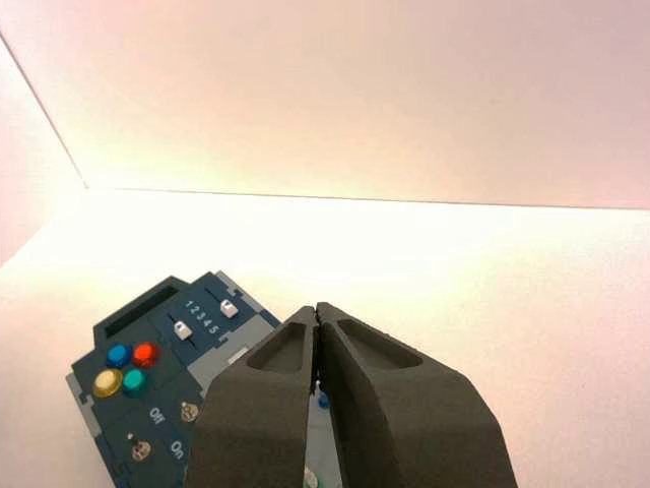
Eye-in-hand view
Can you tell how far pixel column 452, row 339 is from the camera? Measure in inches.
Around 21.0 in.

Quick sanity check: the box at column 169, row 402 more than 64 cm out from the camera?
No.

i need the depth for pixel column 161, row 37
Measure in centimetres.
Around 65.8 cm.

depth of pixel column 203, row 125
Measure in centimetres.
Around 74.7 cm.

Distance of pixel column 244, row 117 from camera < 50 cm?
No.

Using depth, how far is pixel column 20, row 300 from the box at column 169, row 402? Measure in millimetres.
Around 472 mm.

